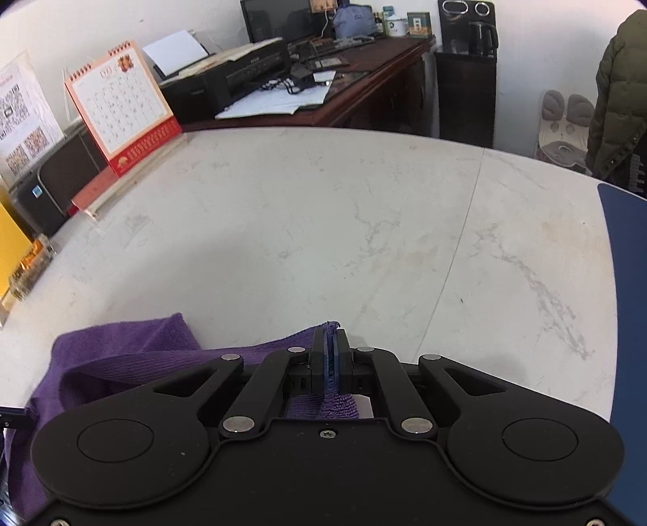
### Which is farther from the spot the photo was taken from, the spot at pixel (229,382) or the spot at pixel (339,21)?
the spot at pixel (339,21)

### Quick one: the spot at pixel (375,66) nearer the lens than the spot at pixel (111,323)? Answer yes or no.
no

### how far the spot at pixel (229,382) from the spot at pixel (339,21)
173.6 cm

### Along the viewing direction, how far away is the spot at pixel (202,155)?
49.5 cm

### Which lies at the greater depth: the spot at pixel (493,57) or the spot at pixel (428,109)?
the spot at pixel (428,109)

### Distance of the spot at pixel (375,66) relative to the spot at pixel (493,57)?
71.8 cm

